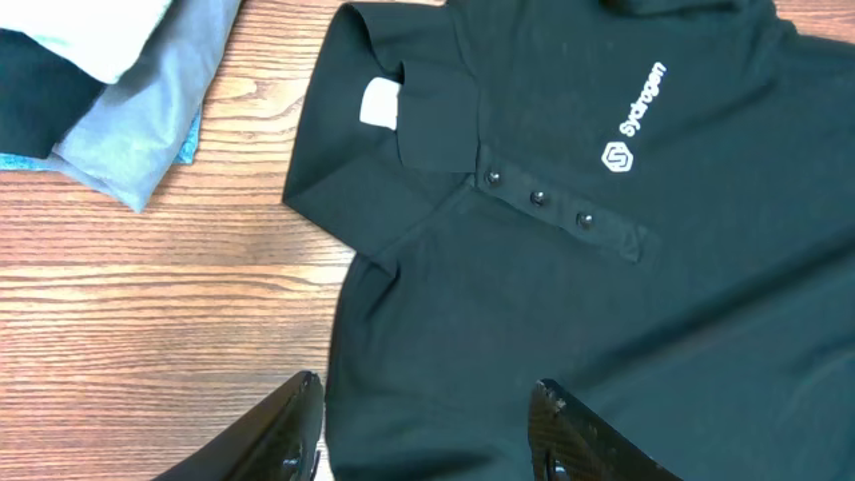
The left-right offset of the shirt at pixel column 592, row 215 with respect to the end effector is 110 millimetres right.
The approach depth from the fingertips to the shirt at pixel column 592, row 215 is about 199 millimetres.
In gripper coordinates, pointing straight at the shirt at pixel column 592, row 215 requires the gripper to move down.
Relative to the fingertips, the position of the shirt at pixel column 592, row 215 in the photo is higher.
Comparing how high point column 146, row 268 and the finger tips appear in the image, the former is higher.
